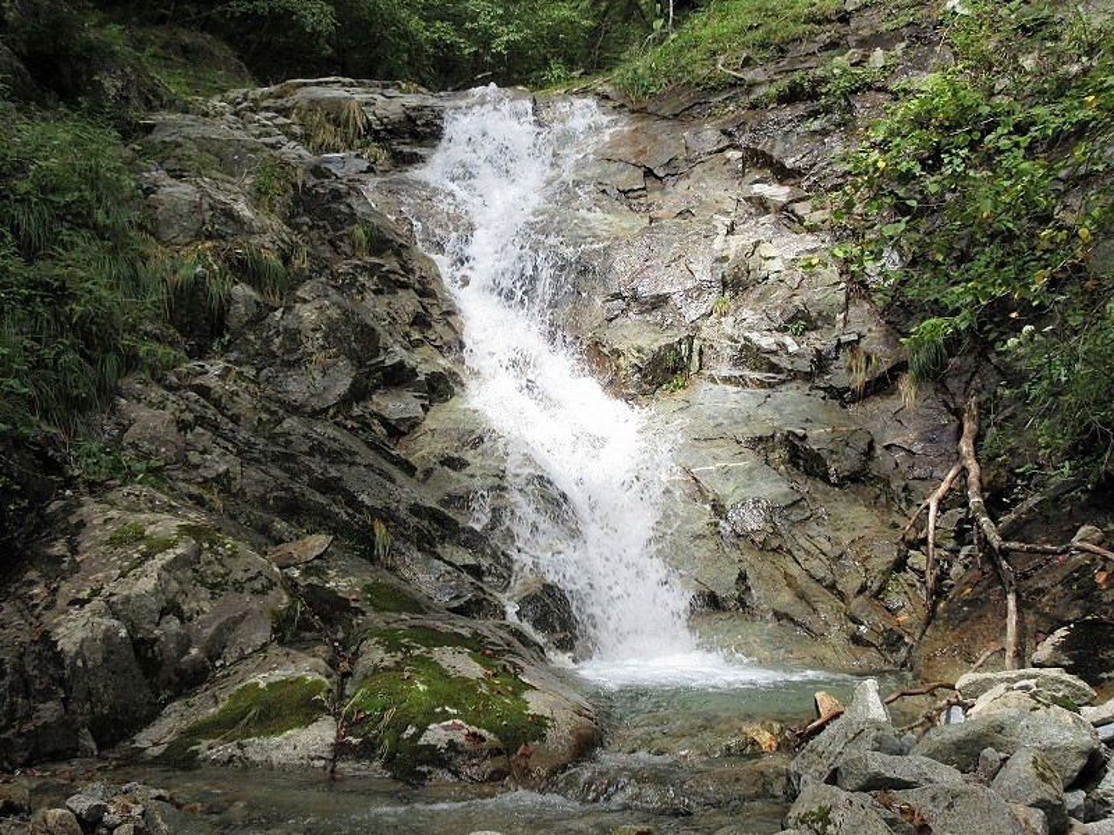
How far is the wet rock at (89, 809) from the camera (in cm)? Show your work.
Edges: (65, 806), (107, 806)
Real size ≈ 16.2 cm
Apparent size = 107 − 65 = 42 px
Focal length ≈ 730 px
Depth = focal length × real size ÷ apparent size = 730 × 16.2 ÷ 42 = 281.6 cm
